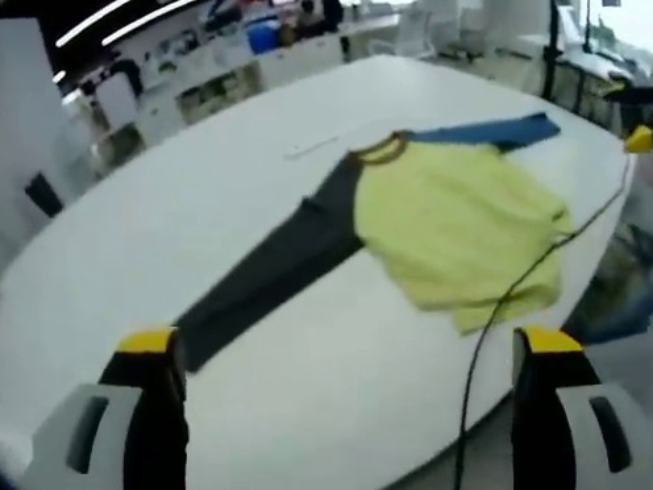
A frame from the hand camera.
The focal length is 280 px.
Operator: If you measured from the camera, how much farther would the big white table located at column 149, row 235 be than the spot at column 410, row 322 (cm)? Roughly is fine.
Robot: 22
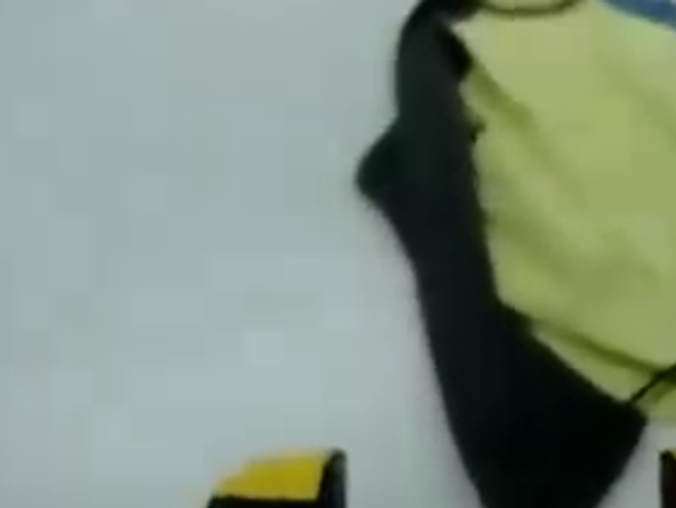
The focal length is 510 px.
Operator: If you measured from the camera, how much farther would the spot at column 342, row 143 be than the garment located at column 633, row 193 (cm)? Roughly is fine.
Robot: 6
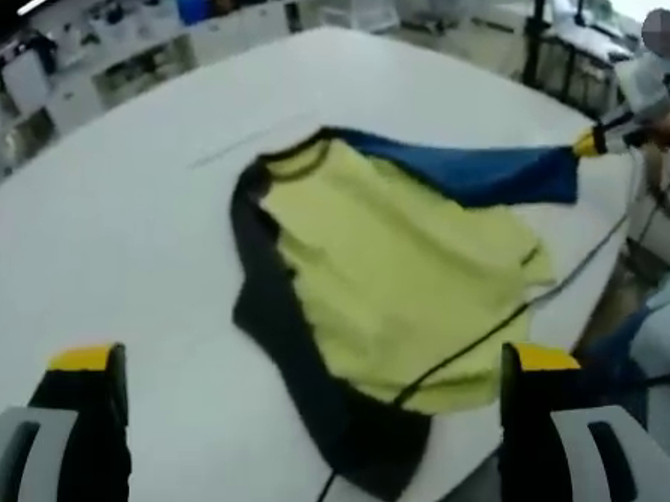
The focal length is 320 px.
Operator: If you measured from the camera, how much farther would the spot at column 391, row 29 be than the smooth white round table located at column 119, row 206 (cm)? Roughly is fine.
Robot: 164
